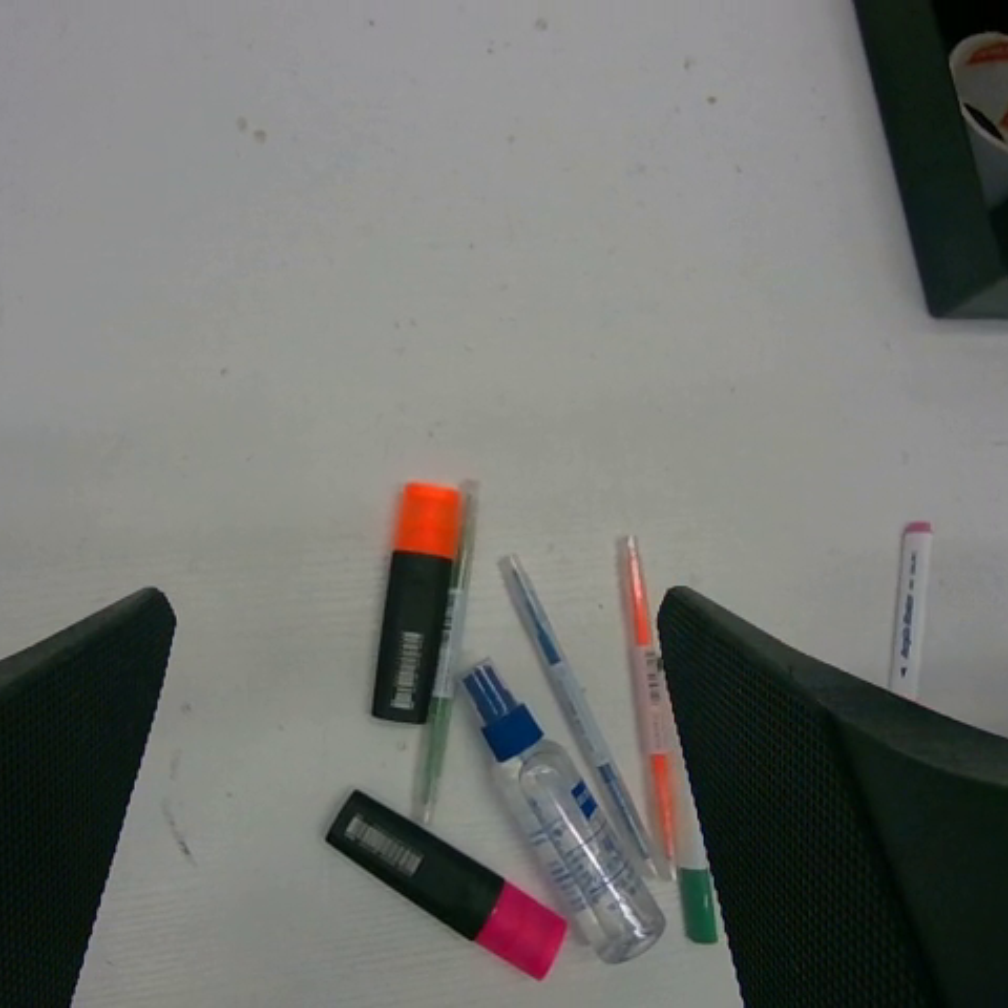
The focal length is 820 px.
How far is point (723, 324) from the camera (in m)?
0.429
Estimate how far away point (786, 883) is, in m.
0.096
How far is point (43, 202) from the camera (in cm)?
38.6
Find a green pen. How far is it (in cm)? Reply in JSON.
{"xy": [439, 719], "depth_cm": 35.0}
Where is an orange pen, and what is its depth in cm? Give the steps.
Pixel: (649, 687)
Opposite edges: (631, 535), (675, 860)
Size in pixels = sqrt((675 - 631)^2 + (860 - 535)^2) = 328 px
Actual size: about 14.5 cm
Distance from the camera = focal length * actual size / size in pixels = 820 * 14.5 / 328 = 36.2 cm
